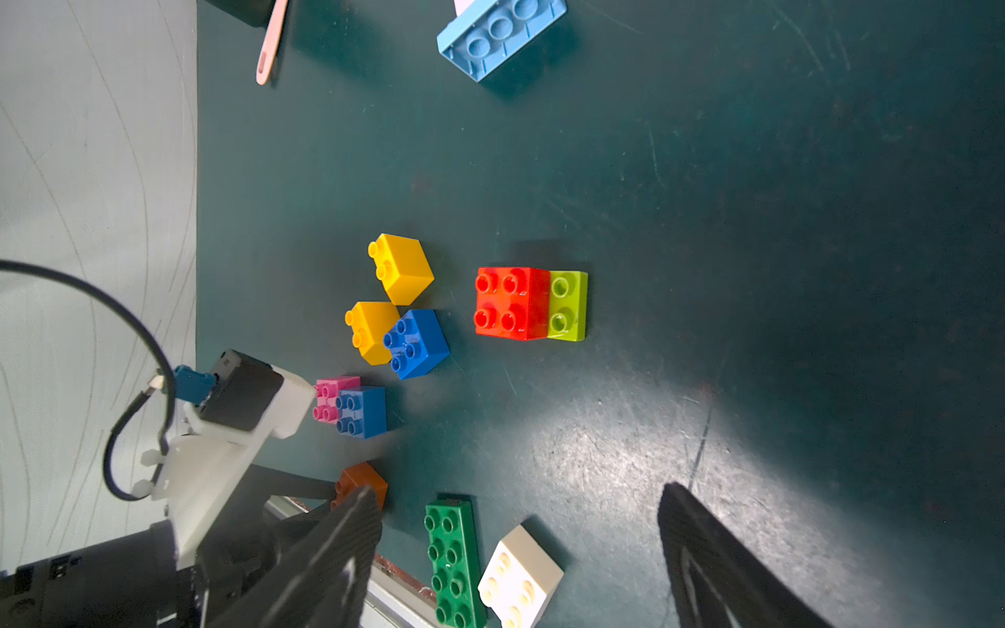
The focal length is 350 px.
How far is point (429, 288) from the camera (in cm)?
23.9
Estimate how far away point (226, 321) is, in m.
0.462
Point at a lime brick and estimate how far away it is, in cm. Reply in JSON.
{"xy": [568, 304], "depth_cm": 17.4}
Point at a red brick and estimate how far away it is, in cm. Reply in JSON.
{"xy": [511, 302], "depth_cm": 17.7}
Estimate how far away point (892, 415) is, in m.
0.116
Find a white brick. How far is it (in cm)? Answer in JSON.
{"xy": [521, 582], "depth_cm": 17.5}
